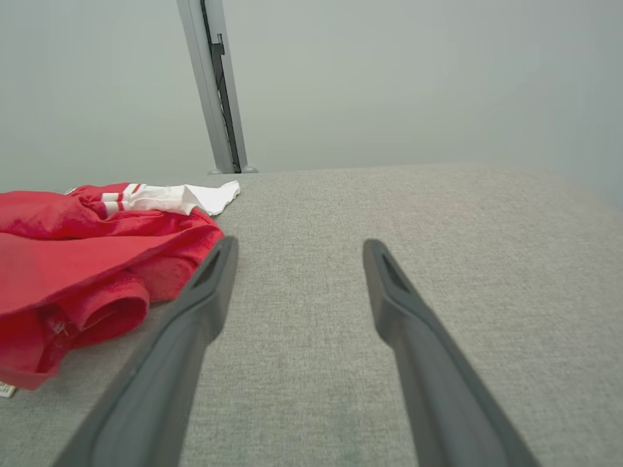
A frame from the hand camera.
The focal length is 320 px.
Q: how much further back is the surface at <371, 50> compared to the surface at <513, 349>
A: About 0.408 m
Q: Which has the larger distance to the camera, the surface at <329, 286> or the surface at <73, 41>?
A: The surface at <73, 41>
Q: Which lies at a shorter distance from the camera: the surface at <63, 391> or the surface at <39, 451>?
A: The surface at <39, 451>
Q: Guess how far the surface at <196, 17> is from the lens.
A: About 0.554 m
